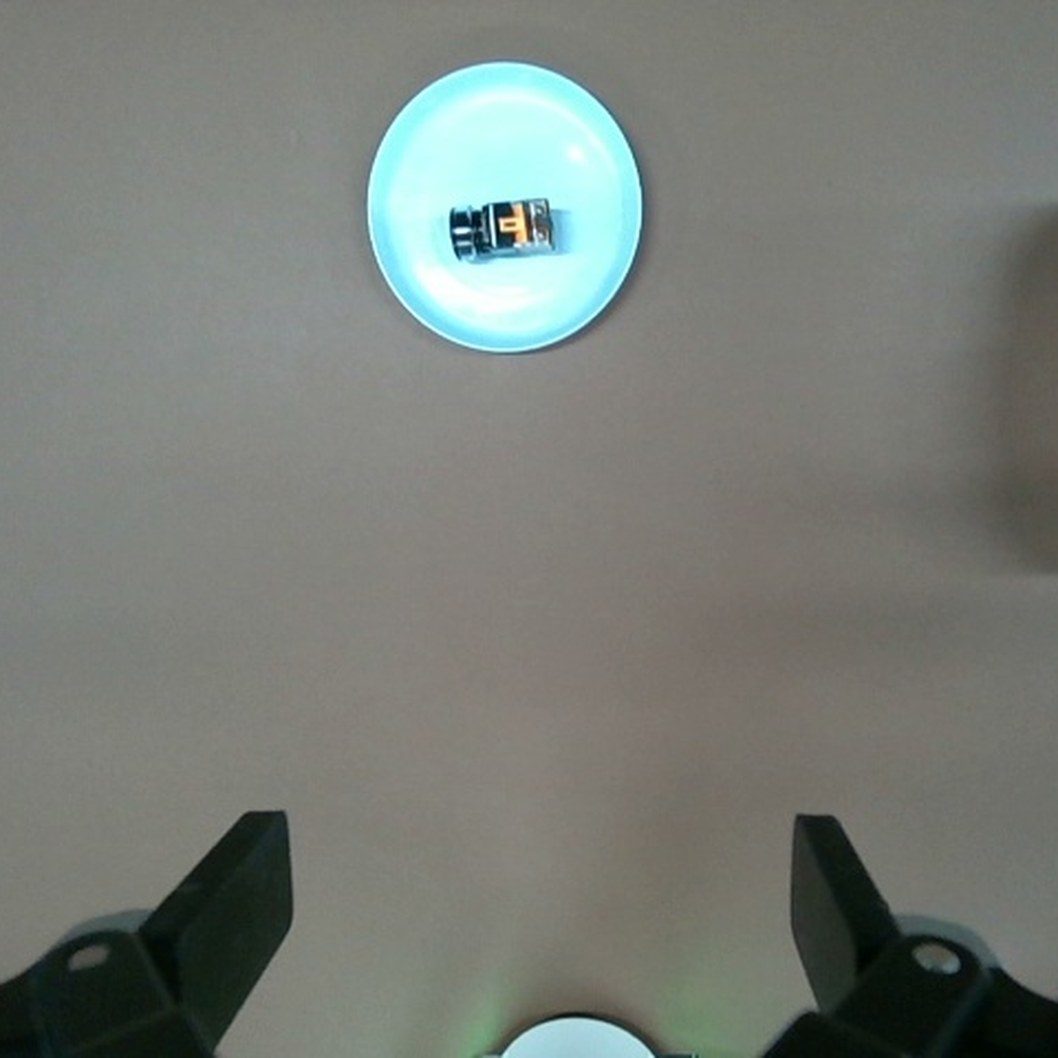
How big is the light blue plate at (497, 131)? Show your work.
Actual size ≈ 18.6 cm
Opposite edges: (504, 62), (504, 351)
Size in the image = 351 - 62 = 289 px
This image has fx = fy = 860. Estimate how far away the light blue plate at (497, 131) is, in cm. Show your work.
Depth = focal length × actual size / size in the image = 860 × 18.6 / 289 = 55.3 cm
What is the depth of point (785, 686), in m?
0.641
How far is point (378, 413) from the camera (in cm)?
61.7
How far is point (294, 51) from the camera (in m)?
0.574
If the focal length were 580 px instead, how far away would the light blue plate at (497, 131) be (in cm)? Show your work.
Depth = focal length × actual size / size in the image = 580 × 18.6 / 289 = 37.3 cm
